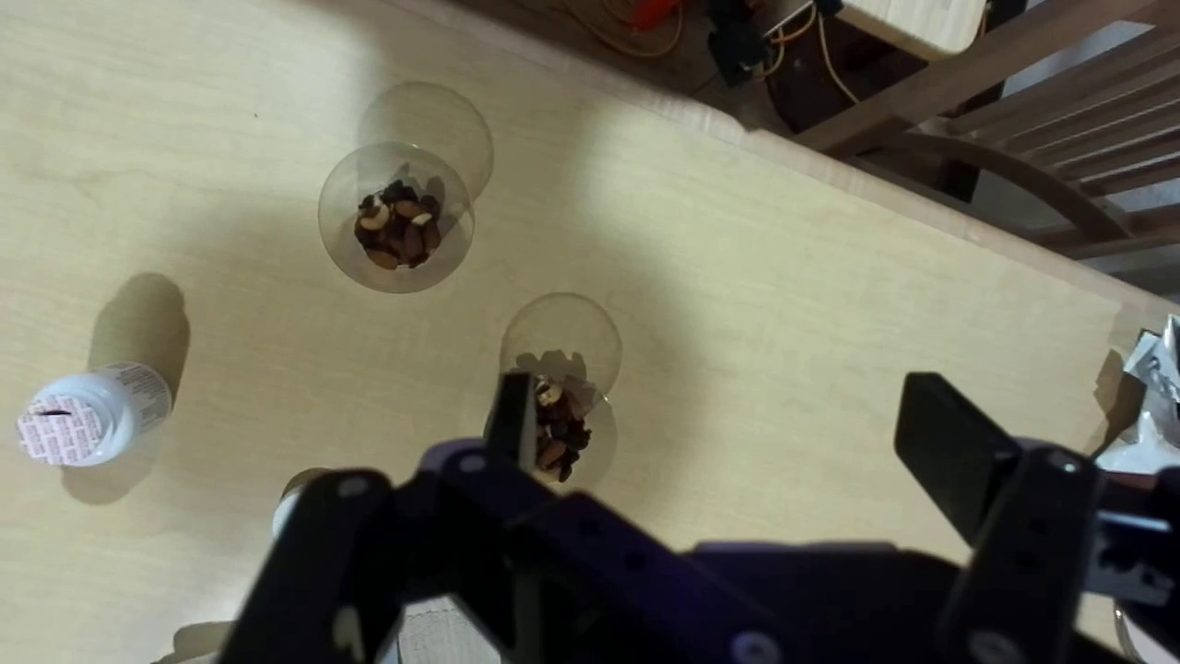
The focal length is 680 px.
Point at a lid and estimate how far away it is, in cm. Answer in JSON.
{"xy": [59, 425], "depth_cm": 34.7}
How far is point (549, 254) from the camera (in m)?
0.492
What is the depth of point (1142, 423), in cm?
62.5
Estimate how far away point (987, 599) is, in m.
0.075
